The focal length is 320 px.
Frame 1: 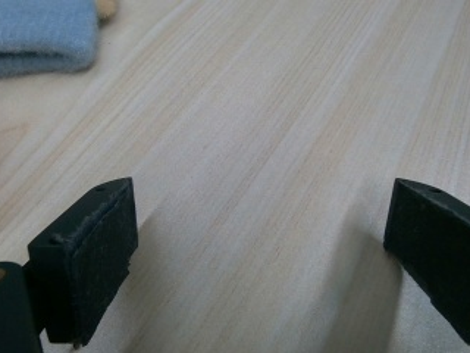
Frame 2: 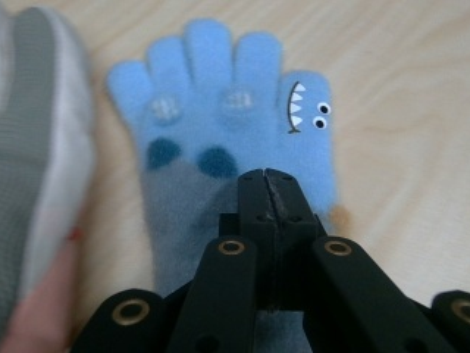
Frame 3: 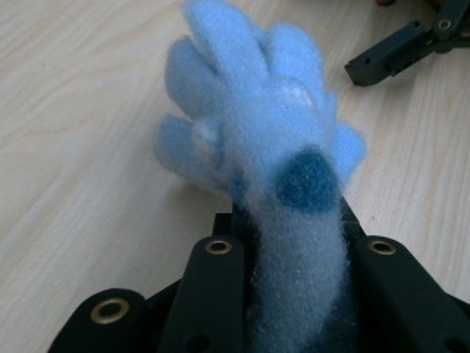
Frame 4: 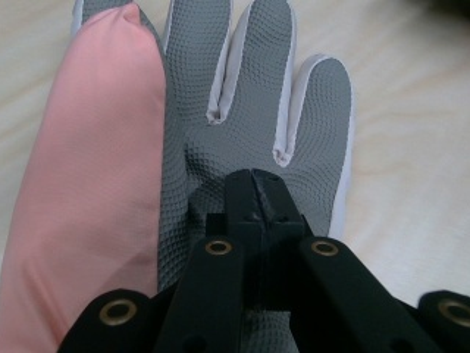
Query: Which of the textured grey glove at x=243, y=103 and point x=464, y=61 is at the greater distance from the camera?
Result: Point x=464, y=61 is further away.
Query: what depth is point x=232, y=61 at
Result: Maybe 5.5 inches.
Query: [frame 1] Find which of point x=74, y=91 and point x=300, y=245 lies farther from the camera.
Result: Point x=74, y=91 is the more distant one.
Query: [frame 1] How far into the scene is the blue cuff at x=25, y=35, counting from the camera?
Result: The camera is 4.9 inches from the blue cuff at x=25, y=35.
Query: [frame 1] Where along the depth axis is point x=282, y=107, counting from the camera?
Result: That's 5.1 inches.
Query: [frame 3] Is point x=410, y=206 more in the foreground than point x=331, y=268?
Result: no
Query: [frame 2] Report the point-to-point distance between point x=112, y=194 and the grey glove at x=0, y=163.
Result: approx 1.4 inches
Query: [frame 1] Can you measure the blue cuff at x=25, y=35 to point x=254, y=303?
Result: Best guess: 5.2 inches.
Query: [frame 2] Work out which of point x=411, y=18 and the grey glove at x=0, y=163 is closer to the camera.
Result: Looks like the grey glove at x=0, y=163.
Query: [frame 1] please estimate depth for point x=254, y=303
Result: I'd estimate 3.8 inches.
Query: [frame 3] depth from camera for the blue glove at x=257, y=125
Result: Depth: 3.1 inches.
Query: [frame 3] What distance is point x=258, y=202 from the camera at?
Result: About 3.0 inches from the camera.
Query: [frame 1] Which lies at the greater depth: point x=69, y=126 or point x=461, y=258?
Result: The more distant is point x=69, y=126.
